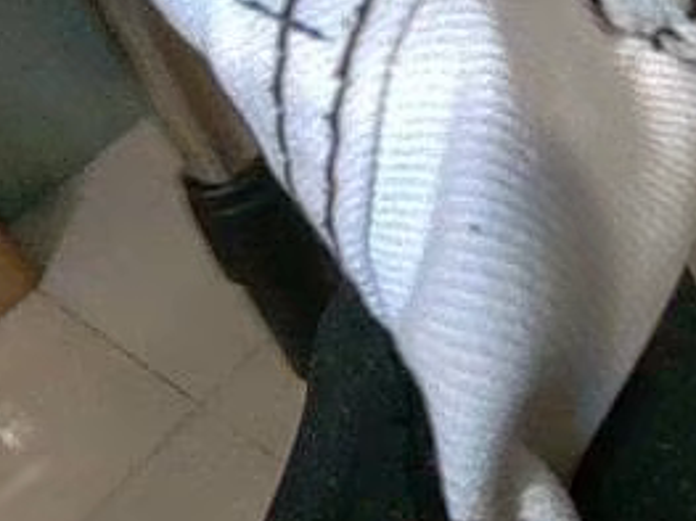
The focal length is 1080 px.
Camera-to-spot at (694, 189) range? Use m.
0.067 m

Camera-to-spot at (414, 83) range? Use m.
0.064 m

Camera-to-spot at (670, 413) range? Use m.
0.062 m

